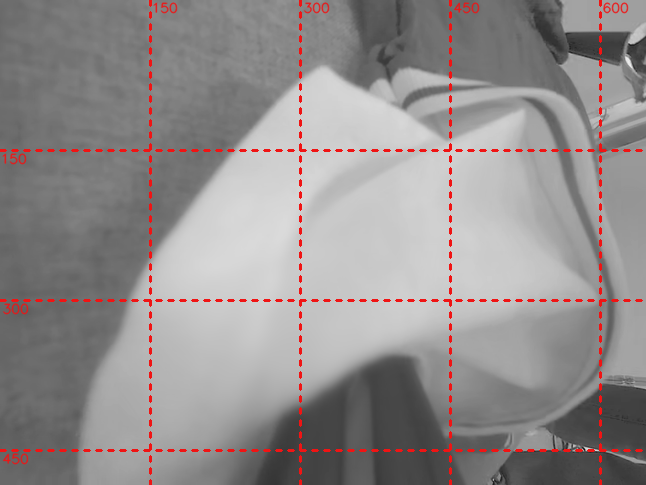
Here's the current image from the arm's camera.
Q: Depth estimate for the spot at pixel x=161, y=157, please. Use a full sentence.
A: In this image, the depth of the spot at pixel x=161, y=157 is roughly 6.9 cm.
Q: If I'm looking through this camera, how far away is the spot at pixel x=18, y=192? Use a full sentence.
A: The spot at pixel x=18, y=192 lies at roughly 5.3 cm from the camera.
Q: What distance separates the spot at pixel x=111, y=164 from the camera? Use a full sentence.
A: The spot at pixel x=111, y=164 has a depth from the camera of 6.2 cm.
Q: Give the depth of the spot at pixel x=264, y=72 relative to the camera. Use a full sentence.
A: The estimated depth of the spot at pixel x=264, y=72 from the camera is 8.3 cm.
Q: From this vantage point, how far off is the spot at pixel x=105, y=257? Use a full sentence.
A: The z-distance from the camera to the spot at pixel x=105, y=257 is 6.5 cm.
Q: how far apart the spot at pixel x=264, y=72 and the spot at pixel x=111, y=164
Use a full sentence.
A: The spot at pixel x=264, y=72 and the spot at pixel x=111, y=164 sit about 4.2 cm from each other.
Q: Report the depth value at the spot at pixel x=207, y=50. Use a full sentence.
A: The camera depth at the spot at pixel x=207, y=50 is 7.1 cm.
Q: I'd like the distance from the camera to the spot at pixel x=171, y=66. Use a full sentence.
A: The distance between the camera and the spot at pixel x=171, y=66 comes out to 6.7 cm.
